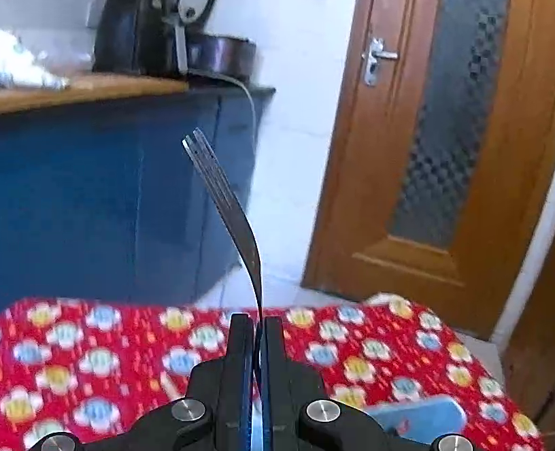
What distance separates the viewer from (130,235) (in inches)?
38.81

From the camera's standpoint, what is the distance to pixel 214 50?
4.399 feet

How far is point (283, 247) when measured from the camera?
1.764 m

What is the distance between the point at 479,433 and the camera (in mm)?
366

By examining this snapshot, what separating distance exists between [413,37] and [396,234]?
29.27 inches

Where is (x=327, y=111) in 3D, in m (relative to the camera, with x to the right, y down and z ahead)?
(0.190, -0.426, 1.537)

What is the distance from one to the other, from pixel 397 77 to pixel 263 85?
51.8 centimetres

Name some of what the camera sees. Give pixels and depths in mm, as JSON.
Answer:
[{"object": "red tablecloth", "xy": [107, 364], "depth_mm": 386}]

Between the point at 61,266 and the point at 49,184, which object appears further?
the point at 61,266

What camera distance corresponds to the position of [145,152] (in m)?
0.946

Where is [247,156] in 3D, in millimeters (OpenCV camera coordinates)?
(-113, -265, 1591)

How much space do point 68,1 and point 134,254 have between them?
2.741 ft

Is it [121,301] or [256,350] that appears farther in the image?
[121,301]

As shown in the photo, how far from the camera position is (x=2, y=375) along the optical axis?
0.322 metres

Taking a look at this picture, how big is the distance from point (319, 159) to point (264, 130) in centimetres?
24.4

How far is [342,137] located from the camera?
1.525 m

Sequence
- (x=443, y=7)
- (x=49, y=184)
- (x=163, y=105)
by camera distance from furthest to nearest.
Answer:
(x=443, y=7) → (x=163, y=105) → (x=49, y=184)

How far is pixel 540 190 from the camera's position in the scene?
1.348 m
